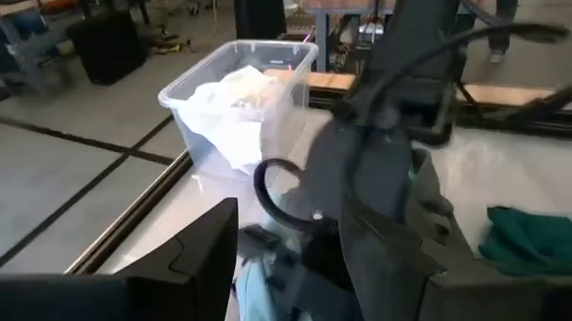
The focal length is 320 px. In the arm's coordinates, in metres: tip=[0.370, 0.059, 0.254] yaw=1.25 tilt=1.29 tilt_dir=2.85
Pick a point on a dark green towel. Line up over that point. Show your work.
Dark green towel: at (527, 244)
Going straight down, the gripper lands: below the picture
Gap right in the picture ≈ 0.245 m
Gap up in the picture ≈ 0.136 m
Picture right, in the arm's axes = (cos(yaw), sin(yaw)) = (cos(1.25), sin(1.25)) = (0.315, 0.949)
Picture up, in the arm's axes = (-sin(yaw), cos(yaw)) = (-0.949, 0.315)
Move = gap right * picture right + gap up * picture up = 0.245 * (0.315, 0.949) + 0.136 * (-0.949, 0.315) = (-0.052, 0.275) m
New position = tip + move = (0.370, 0.059) + (-0.052, 0.275) = (0.318, 0.334) m
Distance to move = sqrt((-0.052)^2 + 0.275^2) = 0.280 m
Lined up before moving (within 0.02 m)? 0.280 >= 0.02, so no
